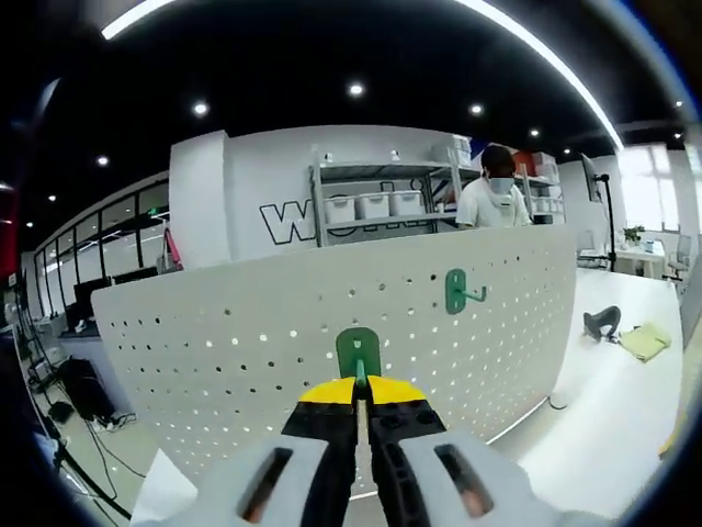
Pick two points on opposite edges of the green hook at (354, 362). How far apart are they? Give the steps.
Real span ≈ 2.3 cm
Edge pixels: (339, 364), (380, 361)
Span in pixels = √((380 − 339)² + (364 − 361)²) = 41 px
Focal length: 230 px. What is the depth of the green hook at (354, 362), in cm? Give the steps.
Depth = focal length × real span ÷ span in pixels = 230 × 2.3 ÷ 41 = 12.9 cm
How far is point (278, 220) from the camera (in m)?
2.45
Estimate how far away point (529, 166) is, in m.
3.23
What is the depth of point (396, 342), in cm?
20.2
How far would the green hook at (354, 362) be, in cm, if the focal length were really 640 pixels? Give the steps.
Depth = focal length × real span ÷ span in pixels = 640 × 2.3 ÷ 41 = 35.9 cm
